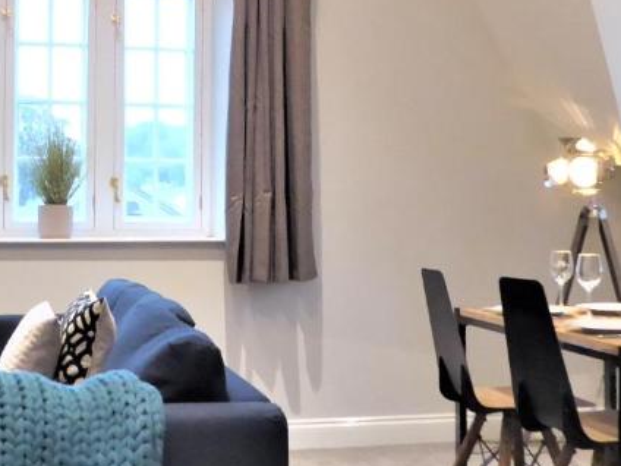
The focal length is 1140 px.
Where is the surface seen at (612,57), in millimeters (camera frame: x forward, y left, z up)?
(4654, -1225, 711)

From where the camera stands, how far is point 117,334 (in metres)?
2.89

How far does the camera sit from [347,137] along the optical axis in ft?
16.9

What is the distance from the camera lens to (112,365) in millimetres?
2705

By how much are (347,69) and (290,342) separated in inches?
49.1

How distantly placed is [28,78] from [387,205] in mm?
1695

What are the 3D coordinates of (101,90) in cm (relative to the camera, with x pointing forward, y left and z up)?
(503, 93, 63)

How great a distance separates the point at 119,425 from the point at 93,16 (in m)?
3.19

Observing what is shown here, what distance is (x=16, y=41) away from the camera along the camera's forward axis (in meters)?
4.93

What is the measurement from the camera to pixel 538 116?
17.6 feet

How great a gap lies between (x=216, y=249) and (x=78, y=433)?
9.38 ft

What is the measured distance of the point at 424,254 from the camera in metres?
5.24

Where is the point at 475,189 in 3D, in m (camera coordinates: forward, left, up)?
(5.31, -0.76, 0.20)

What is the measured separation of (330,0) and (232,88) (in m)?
0.64

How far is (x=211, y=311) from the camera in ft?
16.4

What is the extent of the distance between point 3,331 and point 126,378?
162cm

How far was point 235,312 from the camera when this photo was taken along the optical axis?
5015 mm

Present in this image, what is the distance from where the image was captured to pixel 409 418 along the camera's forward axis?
17.2ft
